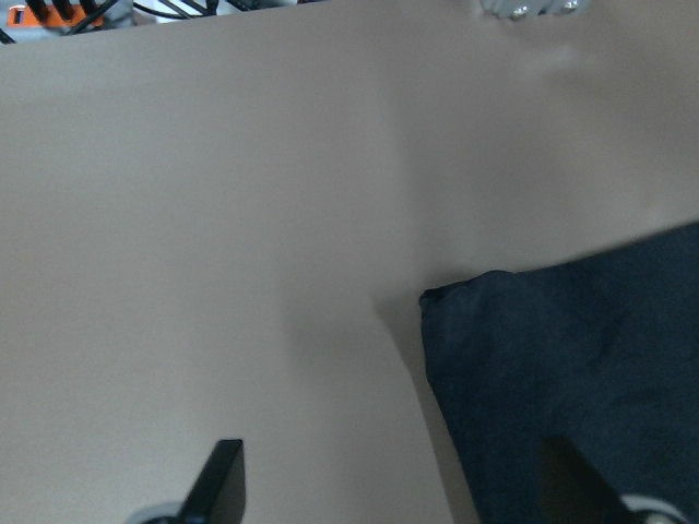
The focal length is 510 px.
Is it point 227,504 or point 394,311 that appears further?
point 394,311

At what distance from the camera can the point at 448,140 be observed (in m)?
0.307

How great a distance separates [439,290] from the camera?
277 mm

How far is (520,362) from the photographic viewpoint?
10.56 inches

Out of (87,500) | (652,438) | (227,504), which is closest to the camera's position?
(227,504)

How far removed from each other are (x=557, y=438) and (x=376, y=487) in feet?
0.475

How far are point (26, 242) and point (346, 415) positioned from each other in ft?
0.616

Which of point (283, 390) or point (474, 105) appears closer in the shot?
point (283, 390)

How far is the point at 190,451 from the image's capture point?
24.1 centimetres

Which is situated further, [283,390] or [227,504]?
[283,390]

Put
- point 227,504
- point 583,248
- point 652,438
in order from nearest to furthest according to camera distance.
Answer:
point 227,504
point 652,438
point 583,248

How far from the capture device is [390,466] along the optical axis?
249mm

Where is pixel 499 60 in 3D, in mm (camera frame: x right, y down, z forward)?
(96, -131, 325)

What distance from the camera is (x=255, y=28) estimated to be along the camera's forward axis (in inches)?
12.29

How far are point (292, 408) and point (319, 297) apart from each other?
5.9 cm

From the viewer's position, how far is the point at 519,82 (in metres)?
0.324

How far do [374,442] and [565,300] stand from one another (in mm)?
130

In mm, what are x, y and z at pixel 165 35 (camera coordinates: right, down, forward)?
(-111, -138, 305)

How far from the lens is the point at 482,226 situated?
11.56 inches

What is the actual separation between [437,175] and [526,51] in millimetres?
110

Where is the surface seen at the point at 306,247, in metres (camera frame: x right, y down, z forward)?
(-0.024, -0.010, 0.279)

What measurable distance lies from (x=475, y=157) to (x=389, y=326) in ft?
0.385

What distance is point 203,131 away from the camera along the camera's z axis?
11.49 inches
